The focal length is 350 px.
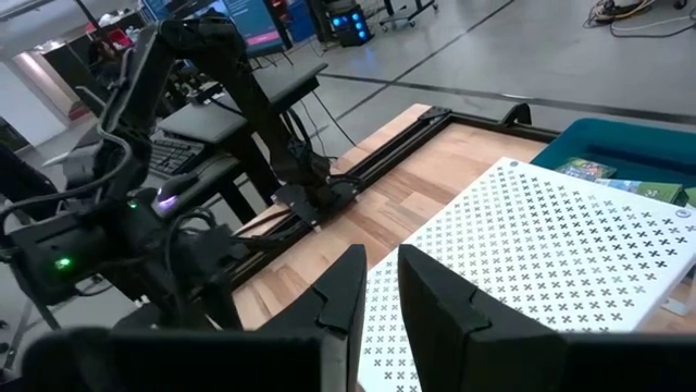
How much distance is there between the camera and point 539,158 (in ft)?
1.841

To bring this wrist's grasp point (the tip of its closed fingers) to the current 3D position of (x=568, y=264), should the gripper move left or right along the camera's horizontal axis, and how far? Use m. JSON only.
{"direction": "right", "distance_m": 0.193}

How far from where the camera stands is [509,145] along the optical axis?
0.710 m

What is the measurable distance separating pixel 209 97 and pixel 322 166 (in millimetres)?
895

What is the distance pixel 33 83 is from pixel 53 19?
0.885 metres

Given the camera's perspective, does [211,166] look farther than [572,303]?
Yes

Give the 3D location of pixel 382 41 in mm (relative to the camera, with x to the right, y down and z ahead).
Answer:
(463, -2114, 4796)

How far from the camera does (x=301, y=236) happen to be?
0.733 metres

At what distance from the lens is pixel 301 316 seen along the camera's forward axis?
0.208ft

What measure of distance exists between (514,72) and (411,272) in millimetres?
3235

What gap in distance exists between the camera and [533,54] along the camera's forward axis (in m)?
2.971

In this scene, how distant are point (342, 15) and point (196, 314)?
5446 millimetres

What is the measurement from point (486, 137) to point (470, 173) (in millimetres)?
121

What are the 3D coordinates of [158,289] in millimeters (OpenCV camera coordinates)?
(-196, 94, 363)

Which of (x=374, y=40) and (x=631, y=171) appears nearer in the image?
(x=631, y=171)

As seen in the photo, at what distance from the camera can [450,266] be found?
37.2 centimetres

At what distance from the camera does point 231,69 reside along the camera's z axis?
0.533 meters

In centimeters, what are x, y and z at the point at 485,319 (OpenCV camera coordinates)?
(2.4, 2.1, 6.2)

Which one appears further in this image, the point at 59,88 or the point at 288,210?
the point at 59,88

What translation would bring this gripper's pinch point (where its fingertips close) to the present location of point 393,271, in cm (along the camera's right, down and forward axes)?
(3.9, 6.4, 28.5)

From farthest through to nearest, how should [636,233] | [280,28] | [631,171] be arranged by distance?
1. [280,28]
2. [631,171]
3. [636,233]

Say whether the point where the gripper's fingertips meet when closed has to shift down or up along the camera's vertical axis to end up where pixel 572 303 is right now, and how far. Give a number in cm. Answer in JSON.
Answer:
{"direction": "down", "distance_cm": 7.0}

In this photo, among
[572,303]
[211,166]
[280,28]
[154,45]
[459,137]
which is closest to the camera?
[572,303]

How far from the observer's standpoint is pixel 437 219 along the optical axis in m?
0.433

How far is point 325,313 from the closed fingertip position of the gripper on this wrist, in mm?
47

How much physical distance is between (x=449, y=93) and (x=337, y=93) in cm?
138.6

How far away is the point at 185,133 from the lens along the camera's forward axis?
1190mm
